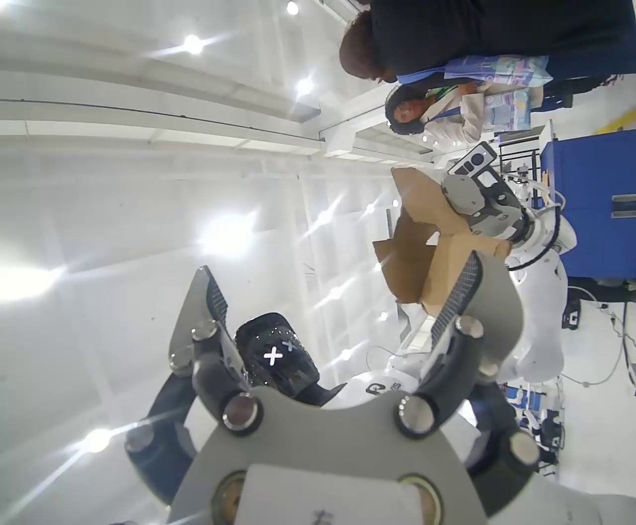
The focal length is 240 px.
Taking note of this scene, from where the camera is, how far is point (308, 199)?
16.875ft

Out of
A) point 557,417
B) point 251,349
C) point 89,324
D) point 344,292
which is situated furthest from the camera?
point 344,292

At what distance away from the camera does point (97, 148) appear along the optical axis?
9.854 ft

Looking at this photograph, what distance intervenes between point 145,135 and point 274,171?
218.5 centimetres

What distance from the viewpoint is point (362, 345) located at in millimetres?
5560

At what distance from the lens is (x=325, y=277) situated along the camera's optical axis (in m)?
5.140

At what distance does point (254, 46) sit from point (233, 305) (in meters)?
4.185

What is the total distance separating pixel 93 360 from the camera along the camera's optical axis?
280.6cm

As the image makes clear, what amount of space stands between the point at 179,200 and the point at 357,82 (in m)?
4.058

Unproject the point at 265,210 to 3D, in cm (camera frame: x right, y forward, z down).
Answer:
(-123.7, 451.6, -70.7)

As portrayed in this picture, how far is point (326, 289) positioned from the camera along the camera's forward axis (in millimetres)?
5116

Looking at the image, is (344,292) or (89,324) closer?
(89,324)

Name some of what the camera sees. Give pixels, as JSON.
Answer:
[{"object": "carton", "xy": [421, 258]}]

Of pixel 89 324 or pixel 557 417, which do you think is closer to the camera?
pixel 89 324

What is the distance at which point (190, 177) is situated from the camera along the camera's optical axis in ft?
12.483

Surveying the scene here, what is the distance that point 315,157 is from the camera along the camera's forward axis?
17.570 ft

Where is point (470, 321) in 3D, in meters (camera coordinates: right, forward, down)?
(0.046, 0.079, 0.025)

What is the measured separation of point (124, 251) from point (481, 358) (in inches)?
170.31
